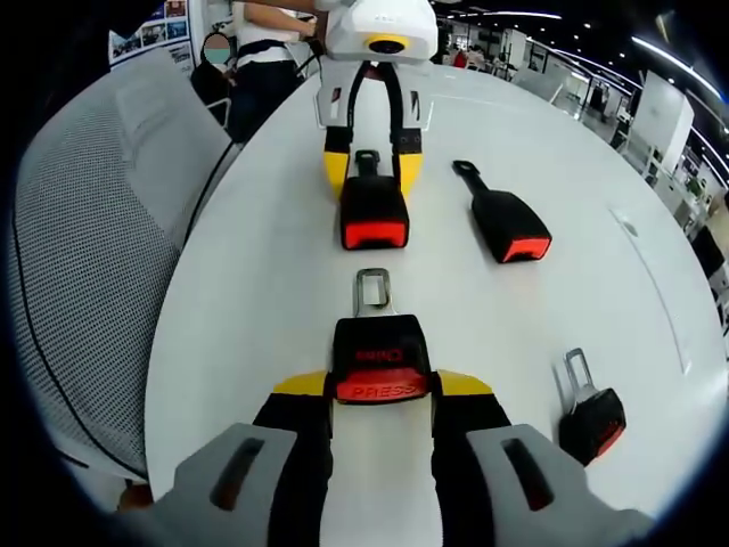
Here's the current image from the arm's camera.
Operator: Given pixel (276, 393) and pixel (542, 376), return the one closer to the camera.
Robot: pixel (276, 393)
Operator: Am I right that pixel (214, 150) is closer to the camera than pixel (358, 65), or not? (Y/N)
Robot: N
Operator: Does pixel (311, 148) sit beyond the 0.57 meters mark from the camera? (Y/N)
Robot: N
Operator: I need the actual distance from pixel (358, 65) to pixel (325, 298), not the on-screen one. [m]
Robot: The distance is about 0.181 meters.
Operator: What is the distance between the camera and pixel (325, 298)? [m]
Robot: I'd say 0.160 meters.
